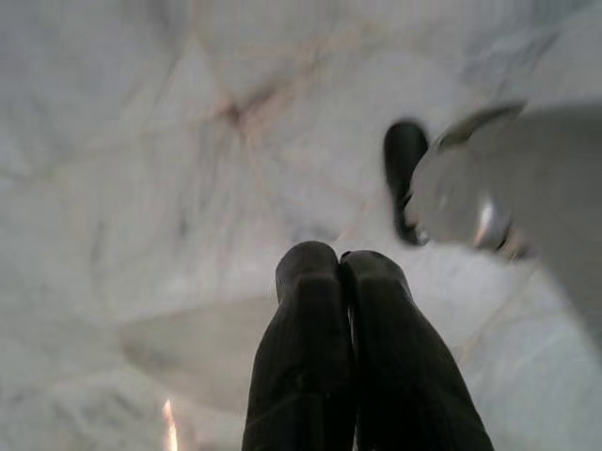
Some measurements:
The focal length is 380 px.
Question: Would the spot at (222,287) be farther from the viewpoint than the spot at (559,44)?
Answer: Yes.

Question: Determine whether the spot at (171,300) is located at a distance greater than 100 cm from the camera.
Answer: No.

Question: Taking depth into account, what's the distance between the spot at (222,287) and the spot at (263,200)? I need it in centimeters.
Answer: Approx. 17.5 cm.

Question: State how much farther from the camera the spot at (121,371) is than the spot at (160,172). I need it in centimeters.
Answer: Approx. 14.2 cm.

Question: For this image, determine the depth of the spot at (497,413). I need it in centimeters.
Answer: Approx. 68.5 cm.

Question: Checking: how far is the spot at (263,200) from my camera right now? I need it in centimeters.
Answer: Approx. 63.0 cm.

Question: distance from the spot at (121,371) to the spot at (559,44)? I need it in centimeters.
Answer: Approx. 95.6 cm.

